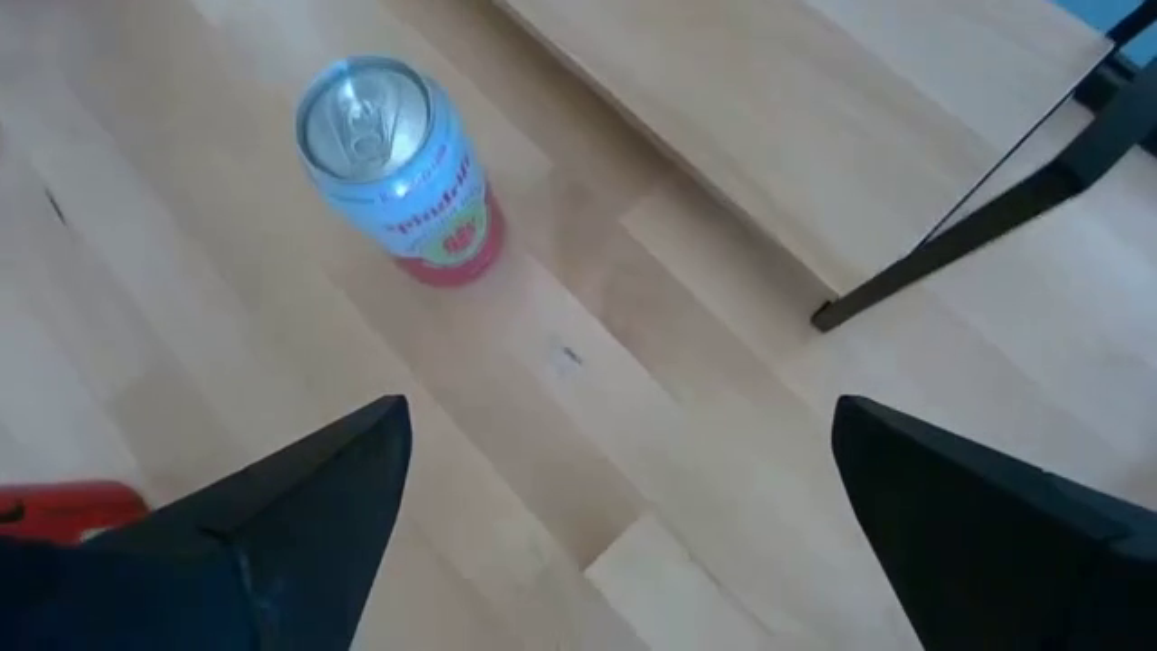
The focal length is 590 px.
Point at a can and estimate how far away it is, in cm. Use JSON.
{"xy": [405, 178], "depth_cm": 22.2}
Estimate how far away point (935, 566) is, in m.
0.09
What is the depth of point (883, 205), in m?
0.28
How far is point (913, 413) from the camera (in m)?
0.30
